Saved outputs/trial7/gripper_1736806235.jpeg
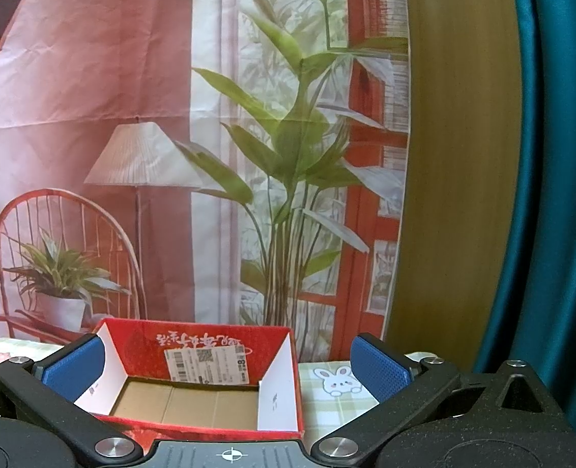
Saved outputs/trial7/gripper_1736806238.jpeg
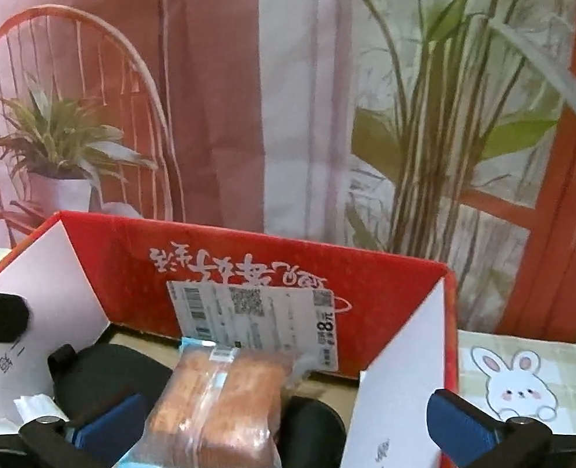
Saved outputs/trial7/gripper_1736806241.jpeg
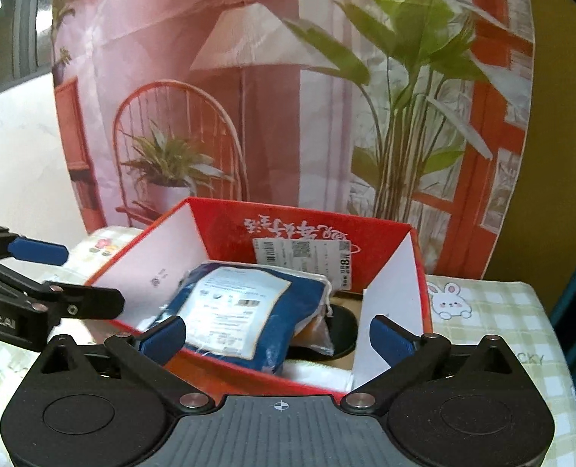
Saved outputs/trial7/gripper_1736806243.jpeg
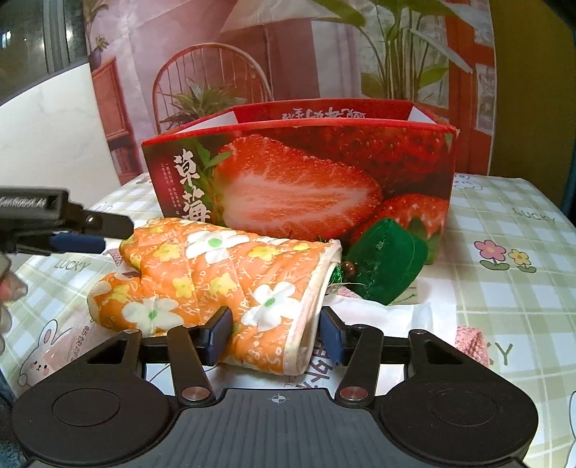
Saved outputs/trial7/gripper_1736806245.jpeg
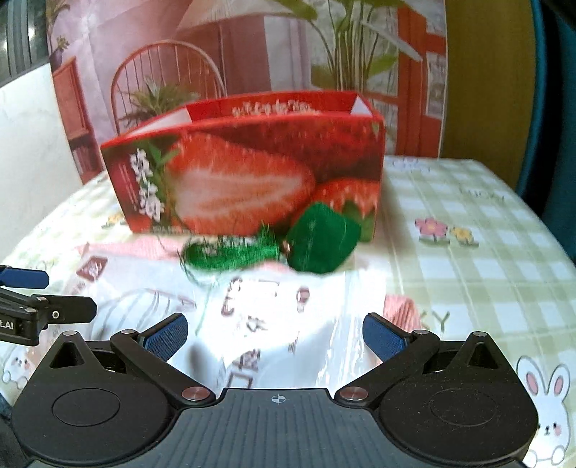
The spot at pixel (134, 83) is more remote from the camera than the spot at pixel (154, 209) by 11.2 inches.
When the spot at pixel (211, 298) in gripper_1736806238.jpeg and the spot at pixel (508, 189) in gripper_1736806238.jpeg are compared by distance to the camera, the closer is the spot at pixel (211, 298) in gripper_1736806238.jpeg.
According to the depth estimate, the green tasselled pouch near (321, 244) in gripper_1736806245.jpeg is 8.1 inches from the camera.
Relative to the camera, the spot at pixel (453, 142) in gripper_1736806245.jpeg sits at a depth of 18.8 inches.
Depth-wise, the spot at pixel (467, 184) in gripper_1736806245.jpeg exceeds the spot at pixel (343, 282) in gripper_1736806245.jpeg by 6.9 inches.
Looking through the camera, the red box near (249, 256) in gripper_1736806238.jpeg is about 11.5 inches away.
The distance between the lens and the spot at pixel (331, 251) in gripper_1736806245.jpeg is 8.3 inches.
